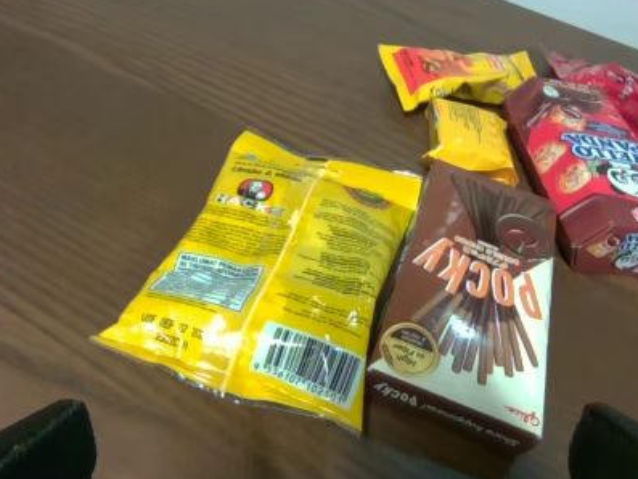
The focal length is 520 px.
> Tell me: pixel <341, 124> or pixel <494, 206>, which is nearer the camera?
Pixel <494, 206>.
> Is distance camera to pixel <175, 131> smaller than 20cm? Answer yes or no.
No.
> Does pixel <349, 92> appear deeper in the image than pixel <500, 399>? Answer yes or no.
Yes.
> Does pixel <167, 60> lie beyond 73cm of the camera? Answer yes or no.
No.
> How far does pixel <73, 71> lie from the point of view of this shot?
35.3cm.
> Estimate how far pixel <500, 399> lies from pixel <341, 124> in the physical scene.
21.4cm.
